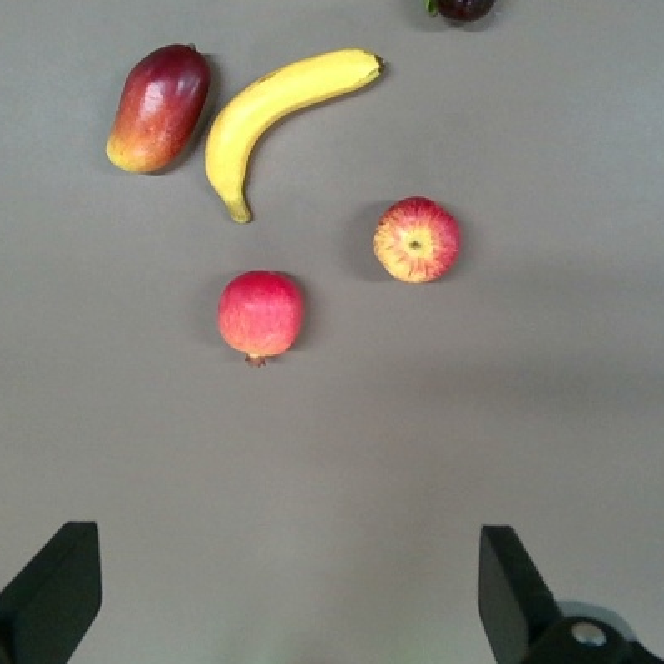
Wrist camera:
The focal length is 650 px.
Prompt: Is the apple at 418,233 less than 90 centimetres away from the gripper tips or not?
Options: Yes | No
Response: Yes

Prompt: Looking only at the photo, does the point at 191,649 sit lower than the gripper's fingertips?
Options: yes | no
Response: yes

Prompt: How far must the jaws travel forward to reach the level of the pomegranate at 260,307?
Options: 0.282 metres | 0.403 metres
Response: 0.403 metres

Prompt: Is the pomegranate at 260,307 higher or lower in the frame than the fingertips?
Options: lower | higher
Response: higher

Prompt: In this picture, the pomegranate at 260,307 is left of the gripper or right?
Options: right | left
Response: left

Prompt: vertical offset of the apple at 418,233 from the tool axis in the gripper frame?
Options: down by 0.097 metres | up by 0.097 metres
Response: up by 0.097 metres

